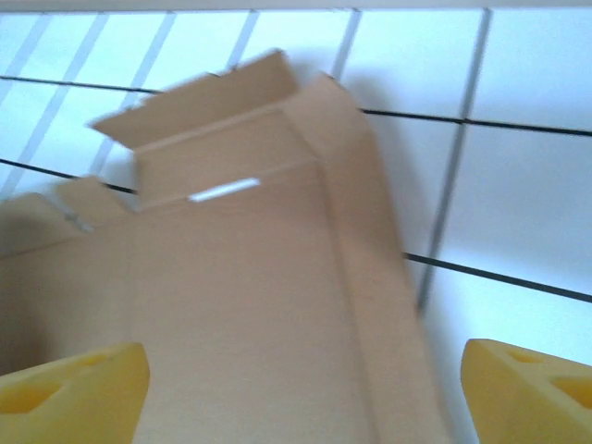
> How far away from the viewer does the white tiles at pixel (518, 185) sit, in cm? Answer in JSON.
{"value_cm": 22.1}
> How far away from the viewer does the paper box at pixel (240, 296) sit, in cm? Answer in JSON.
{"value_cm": 25.0}
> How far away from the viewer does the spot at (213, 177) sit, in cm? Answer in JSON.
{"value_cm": 29.1}
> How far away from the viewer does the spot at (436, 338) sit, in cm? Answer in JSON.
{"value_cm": 20.7}
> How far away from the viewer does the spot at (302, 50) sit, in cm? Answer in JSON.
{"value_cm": 30.8}
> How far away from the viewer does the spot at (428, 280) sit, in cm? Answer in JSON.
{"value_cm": 21.8}
